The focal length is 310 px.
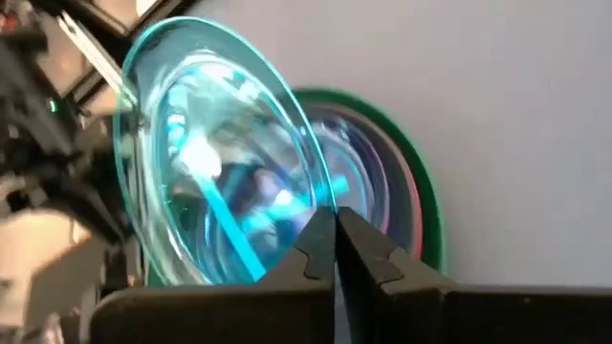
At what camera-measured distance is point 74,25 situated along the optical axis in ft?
1.47

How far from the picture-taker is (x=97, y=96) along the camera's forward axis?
55.1cm

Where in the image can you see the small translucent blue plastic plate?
(215,154)

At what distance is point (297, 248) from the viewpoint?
0.07 meters

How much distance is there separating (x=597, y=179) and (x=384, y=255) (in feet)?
0.60

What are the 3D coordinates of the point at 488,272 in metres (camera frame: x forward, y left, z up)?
(0.184, -0.109, -0.060)

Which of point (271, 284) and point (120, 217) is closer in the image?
point (271, 284)

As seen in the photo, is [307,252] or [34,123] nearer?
[307,252]

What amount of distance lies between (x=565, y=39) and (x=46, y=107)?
15.75 inches

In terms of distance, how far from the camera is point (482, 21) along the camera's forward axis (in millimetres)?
241

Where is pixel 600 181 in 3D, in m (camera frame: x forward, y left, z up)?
(0.173, -0.167, -0.005)

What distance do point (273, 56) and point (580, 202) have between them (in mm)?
300

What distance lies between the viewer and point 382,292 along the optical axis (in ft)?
0.20

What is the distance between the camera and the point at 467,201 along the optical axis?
7.99 inches

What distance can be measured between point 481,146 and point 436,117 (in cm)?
3.9

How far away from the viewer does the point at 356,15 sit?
311 mm

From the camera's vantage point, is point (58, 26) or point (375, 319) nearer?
point (375, 319)

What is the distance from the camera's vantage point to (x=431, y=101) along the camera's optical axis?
23.9 centimetres
